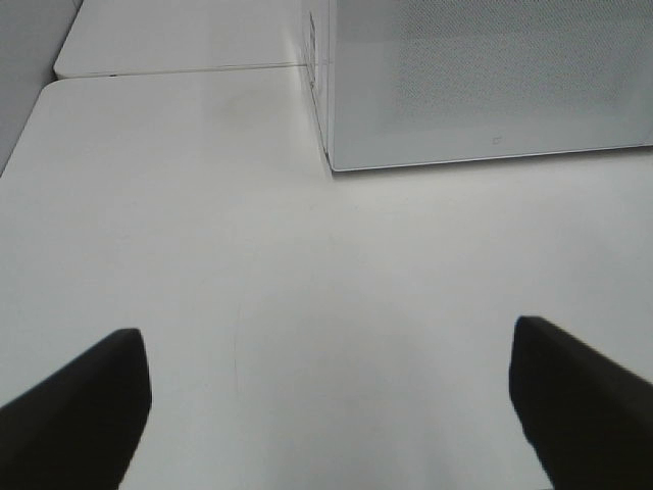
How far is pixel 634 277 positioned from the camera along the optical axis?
0.453 meters

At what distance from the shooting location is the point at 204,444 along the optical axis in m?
0.353

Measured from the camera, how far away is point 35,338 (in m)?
0.409

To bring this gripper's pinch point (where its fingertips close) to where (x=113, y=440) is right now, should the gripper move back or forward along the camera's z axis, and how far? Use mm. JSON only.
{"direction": "back", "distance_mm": 18}

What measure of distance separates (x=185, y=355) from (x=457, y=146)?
1.102ft

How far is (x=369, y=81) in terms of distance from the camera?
0.455 metres

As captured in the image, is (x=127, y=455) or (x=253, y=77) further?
(x=253, y=77)

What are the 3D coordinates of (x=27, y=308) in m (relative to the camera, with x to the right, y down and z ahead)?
(-0.250, 0.072, 0.428)

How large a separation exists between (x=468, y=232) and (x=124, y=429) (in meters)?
0.425

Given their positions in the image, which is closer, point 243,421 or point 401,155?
point 243,421

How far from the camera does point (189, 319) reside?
16.62 inches

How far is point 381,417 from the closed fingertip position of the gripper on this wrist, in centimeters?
27.1

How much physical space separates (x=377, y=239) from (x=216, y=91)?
0.316 meters

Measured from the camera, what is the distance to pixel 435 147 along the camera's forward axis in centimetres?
52.4

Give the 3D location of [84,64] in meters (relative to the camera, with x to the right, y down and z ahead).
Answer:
(-0.327, -0.215, 0.693)

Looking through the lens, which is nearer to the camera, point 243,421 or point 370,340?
point 243,421

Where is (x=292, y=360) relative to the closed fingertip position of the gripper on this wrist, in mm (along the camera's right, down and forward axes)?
(-25, 77, 276)

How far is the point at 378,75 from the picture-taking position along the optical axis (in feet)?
1.481

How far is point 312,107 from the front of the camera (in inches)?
24.80

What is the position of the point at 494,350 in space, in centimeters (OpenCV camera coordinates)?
(13.5, 10.2, 40.3)

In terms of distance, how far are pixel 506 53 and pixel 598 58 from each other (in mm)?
91

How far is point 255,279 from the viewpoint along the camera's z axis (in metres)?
0.450

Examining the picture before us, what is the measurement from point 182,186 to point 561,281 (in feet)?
1.248

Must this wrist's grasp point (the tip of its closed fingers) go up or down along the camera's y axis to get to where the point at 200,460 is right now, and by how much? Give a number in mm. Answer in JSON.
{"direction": "down", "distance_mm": 130}

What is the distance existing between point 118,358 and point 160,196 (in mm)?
438

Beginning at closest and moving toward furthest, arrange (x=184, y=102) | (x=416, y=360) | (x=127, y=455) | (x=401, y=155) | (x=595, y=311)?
1. (x=127, y=455)
2. (x=416, y=360)
3. (x=595, y=311)
4. (x=401, y=155)
5. (x=184, y=102)

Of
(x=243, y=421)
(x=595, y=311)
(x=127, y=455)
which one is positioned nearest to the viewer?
(x=127, y=455)
